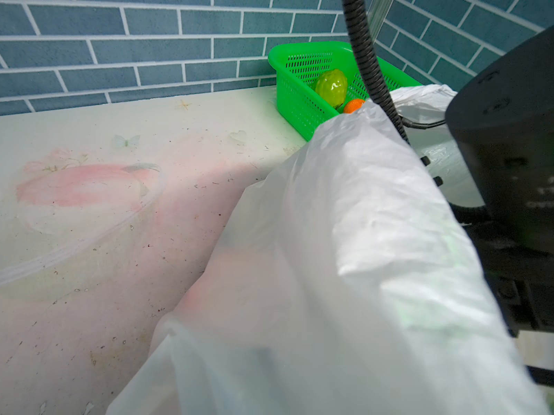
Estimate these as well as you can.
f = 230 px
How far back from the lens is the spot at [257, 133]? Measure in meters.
0.46 meters, roughly.
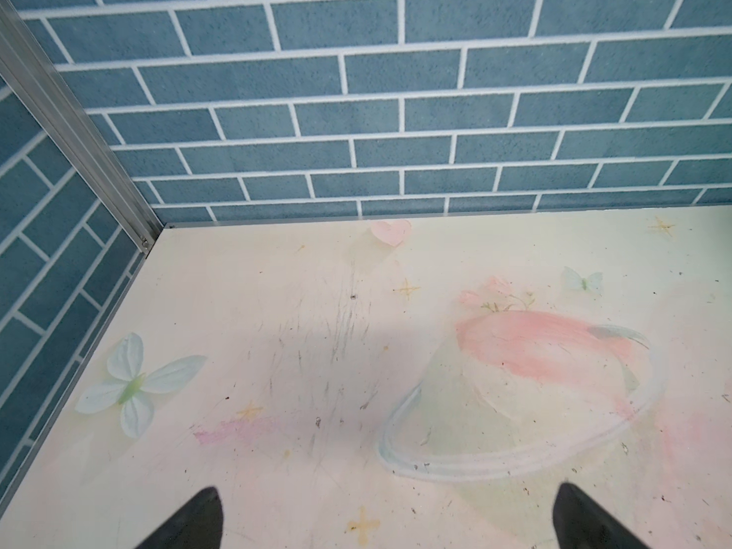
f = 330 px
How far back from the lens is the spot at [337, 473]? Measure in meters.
0.26 meters, roughly.
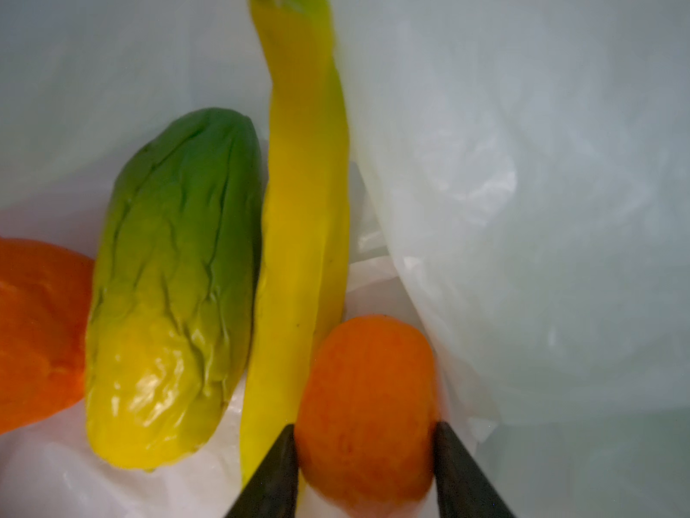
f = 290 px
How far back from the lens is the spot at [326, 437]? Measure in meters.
0.08 meters, roughly.
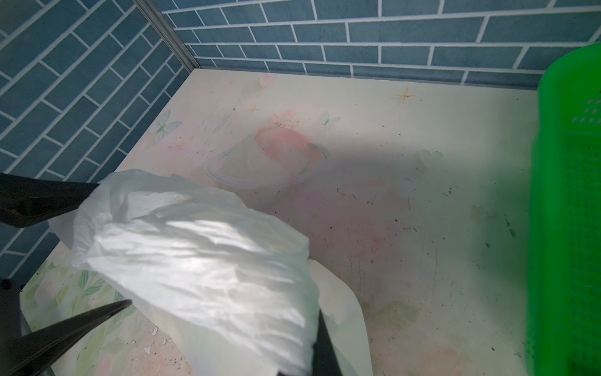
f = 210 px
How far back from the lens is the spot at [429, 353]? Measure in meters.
0.23 meters, roughly.
